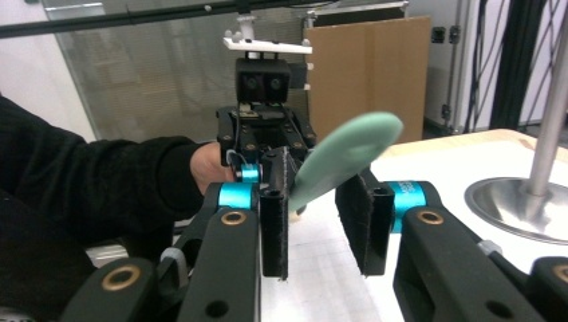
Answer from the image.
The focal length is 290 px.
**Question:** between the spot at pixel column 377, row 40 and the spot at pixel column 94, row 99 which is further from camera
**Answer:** The spot at pixel column 94, row 99, by depth.

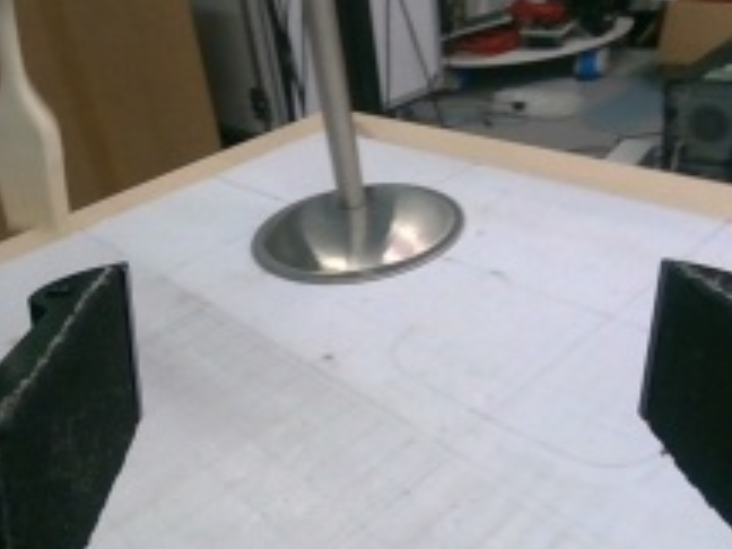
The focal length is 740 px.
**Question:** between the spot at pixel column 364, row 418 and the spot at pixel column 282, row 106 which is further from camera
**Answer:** The spot at pixel column 282, row 106, by depth.

